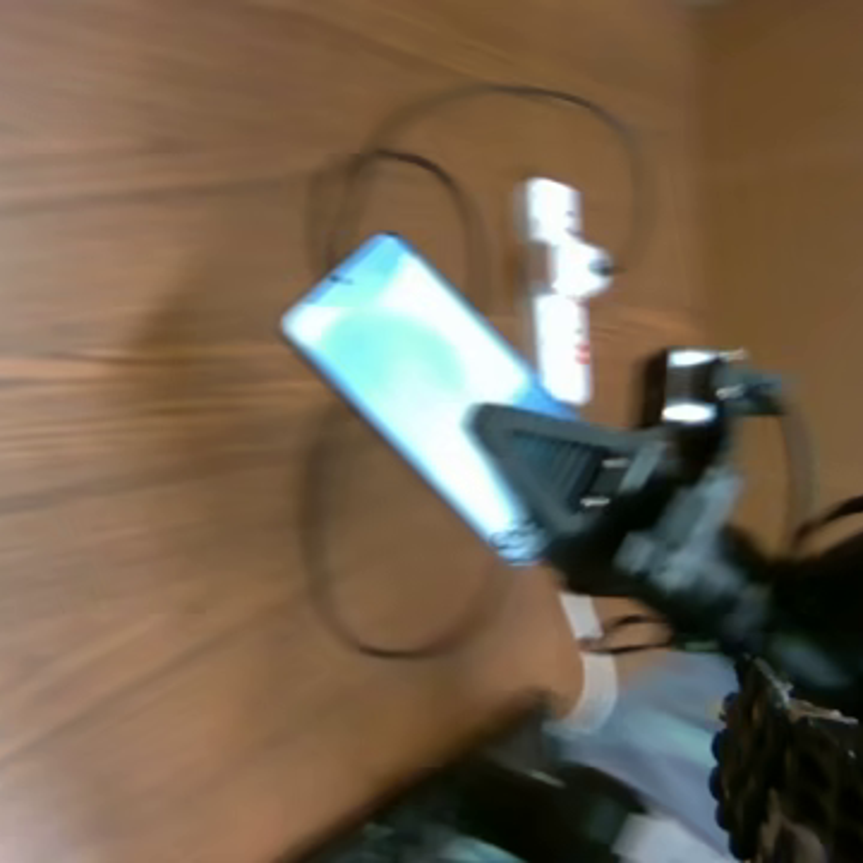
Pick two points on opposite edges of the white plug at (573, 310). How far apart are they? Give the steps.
Actual size ≈ 21.8 cm
Edges: (559, 182), (584, 404)
Size in the image = sqrt((584 - 559)^2 + (404 - 182)^2) = 223 px
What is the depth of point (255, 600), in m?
0.53
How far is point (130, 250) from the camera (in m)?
0.45
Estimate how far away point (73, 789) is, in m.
0.44
